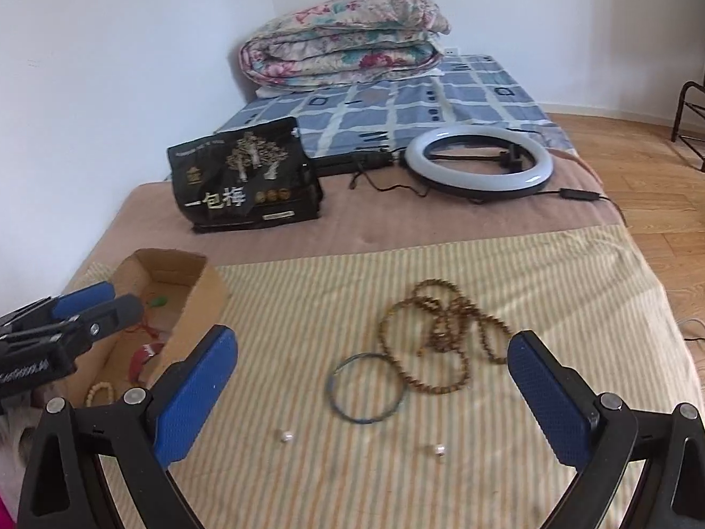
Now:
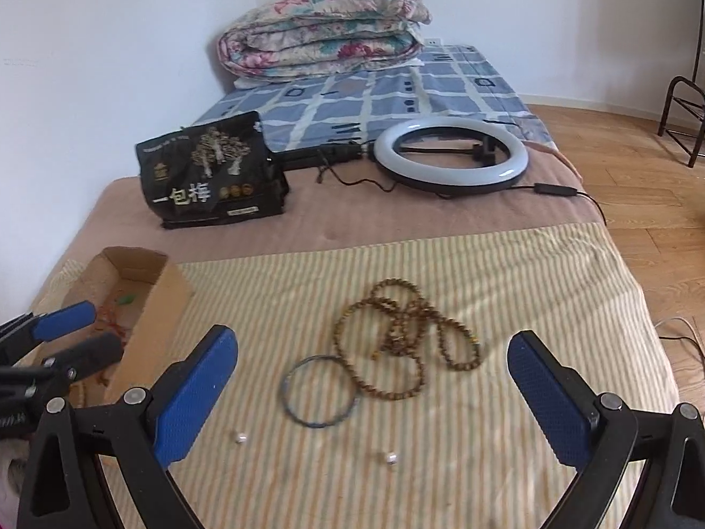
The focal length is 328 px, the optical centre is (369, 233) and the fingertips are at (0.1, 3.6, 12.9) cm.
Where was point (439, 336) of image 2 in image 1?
[481, 332]
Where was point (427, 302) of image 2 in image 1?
[468, 300]
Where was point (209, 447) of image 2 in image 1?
[252, 447]
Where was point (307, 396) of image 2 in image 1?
[354, 393]
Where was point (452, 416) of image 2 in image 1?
[495, 408]
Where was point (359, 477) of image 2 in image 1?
[407, 470]
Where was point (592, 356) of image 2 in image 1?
[621, 349]
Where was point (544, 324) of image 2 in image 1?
[576, 320]
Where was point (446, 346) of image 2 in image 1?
[487, 341]
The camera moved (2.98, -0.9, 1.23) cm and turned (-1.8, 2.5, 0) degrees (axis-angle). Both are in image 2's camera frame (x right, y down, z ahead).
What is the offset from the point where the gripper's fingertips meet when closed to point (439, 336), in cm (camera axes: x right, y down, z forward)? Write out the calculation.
In image 1: (481, 332)
Lens distortion: too large to triangulate
Depth by eye ≈ 28.5 cm
Right of the camera ≈ 6.4 cm
Down from the camera ≈ 9.5 cm
From the fingertips = (right, down, depth) - fingertips = (6.4, 9.5, 28.5) - (0.1, 3.6, 12.9) = (6.3, 5.9, 15.6) cm
Would the fingertips close on that exact spot? no
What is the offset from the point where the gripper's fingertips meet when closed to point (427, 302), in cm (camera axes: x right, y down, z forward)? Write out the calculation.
In image 1: (468, 300)
Lens distortion: too large to triangulate
Depth by eye ≈ 31.5 cm
Right of the camera ≈ 5.7 cm
Down from the camera ≈ 6.8 cm
From the fingertips = (right, down, depth) - fingertips = (5.7, 6.8, 31.5) - (0.1, 3.6, 12.9) = (5.6, 3.2, 18.6) cm
Would the fingertips close on that exact spot? no
